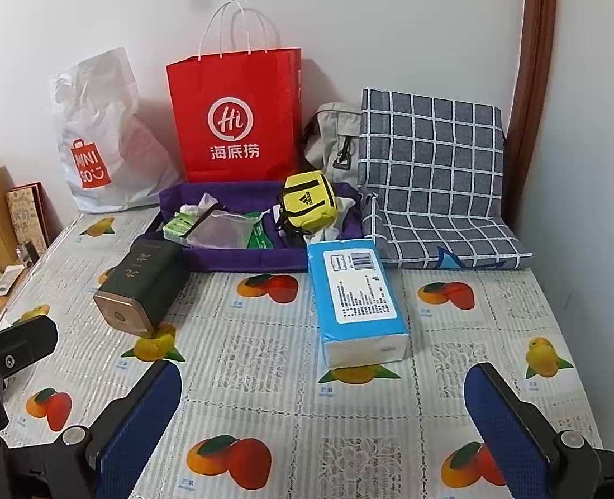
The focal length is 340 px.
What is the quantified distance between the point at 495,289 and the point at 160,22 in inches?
31.75

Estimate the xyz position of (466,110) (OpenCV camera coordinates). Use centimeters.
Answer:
(28.1, -25.2, 53.6)

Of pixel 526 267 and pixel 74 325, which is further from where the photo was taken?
pixel 526 267

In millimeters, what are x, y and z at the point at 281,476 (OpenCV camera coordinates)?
(-26, 208, 268)

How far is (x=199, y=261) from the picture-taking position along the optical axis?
18.92 inches

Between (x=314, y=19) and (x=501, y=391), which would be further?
(x=314, y=19)

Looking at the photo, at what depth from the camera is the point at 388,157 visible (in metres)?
0.544

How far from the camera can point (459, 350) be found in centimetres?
37.2

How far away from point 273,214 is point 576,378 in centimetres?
53.2

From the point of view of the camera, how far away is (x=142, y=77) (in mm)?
637

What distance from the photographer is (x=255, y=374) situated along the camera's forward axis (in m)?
0.357

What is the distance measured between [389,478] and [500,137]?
57.4 cm

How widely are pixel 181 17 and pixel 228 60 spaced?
0.207 meters

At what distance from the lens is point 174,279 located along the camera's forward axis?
1.436 feet

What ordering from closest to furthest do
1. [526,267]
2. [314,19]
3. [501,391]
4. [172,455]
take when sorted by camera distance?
[501,391]
[172,455]
[526,267]
[314,19]

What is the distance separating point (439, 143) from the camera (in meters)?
0.543

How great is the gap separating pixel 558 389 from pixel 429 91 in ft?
2.001

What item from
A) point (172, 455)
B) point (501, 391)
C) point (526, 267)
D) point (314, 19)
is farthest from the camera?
point (314, 19)

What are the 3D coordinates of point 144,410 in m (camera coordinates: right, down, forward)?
(-0.046, 0.044, 0.081)

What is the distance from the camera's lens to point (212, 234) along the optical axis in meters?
0.519

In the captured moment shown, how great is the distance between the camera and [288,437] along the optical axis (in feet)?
0.984

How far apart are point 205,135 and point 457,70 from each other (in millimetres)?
531
